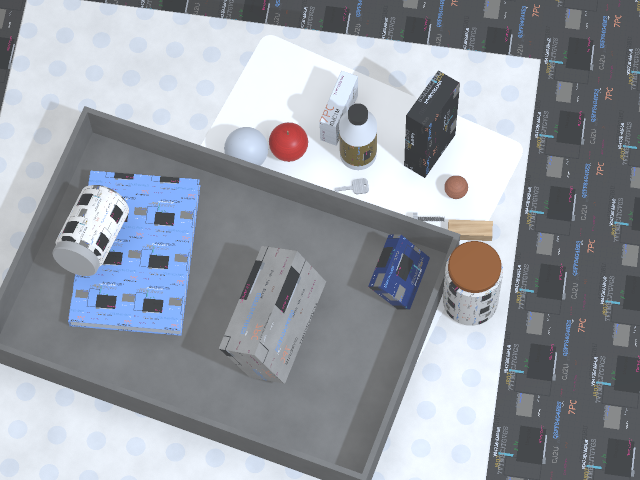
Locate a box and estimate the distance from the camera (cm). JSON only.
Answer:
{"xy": [273, 314], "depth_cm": 315.1}

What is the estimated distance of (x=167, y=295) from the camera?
10.689 feet

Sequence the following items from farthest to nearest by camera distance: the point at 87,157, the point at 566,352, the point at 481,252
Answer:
1. the point at 566,352
2. the point at 87,157
3. the point at 481,252

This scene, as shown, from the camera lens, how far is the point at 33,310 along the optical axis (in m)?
3.276

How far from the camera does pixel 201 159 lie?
3.320 metres

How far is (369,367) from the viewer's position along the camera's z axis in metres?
3.232

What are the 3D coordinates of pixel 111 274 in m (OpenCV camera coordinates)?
(-0.309, 0.051, 3.272)

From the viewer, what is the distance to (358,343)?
127.83 inches

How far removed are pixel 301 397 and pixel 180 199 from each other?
35.7cm

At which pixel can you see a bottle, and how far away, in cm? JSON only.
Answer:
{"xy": [358, 137], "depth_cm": 325.7}

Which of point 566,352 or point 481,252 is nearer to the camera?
point 481,252

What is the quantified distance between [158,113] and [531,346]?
43.09 inches

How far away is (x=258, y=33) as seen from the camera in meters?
3.448

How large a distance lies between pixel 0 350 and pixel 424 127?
692mm

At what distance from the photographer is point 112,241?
3.238 m

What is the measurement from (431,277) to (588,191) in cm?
109.1

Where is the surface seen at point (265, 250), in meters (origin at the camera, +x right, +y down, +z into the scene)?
(-0.079, 0.015, 3.210)

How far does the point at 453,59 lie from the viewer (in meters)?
3.424

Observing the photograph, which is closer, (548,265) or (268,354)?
(268,354)
